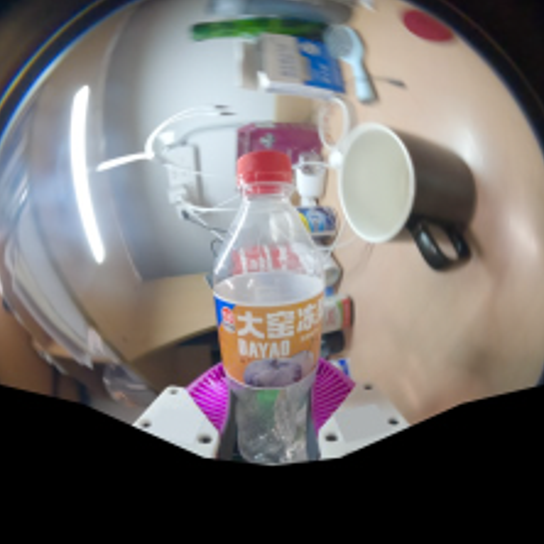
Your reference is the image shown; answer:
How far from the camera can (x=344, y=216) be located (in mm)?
336

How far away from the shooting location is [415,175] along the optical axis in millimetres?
91

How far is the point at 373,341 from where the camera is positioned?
28.8 centimetres

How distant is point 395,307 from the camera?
0.239 metres

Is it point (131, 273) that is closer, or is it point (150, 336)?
point (150, 336)

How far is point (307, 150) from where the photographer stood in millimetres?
356

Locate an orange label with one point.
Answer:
[273,324]

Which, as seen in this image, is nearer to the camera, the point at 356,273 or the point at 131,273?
the point at 356,273

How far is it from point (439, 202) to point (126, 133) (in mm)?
645

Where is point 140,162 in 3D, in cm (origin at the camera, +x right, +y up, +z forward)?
(-35.1, 29.1, 43.5)

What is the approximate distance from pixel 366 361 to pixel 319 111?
0.470 meters

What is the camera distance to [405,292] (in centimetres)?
22.0

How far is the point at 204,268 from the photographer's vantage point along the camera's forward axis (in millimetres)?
702

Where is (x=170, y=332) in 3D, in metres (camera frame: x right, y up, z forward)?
(-0.231, -0.136, 0.435)

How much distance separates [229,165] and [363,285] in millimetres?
453

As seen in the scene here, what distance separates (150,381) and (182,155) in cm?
62.4

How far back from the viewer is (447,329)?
0.154 m

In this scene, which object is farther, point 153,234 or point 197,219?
point 153,234
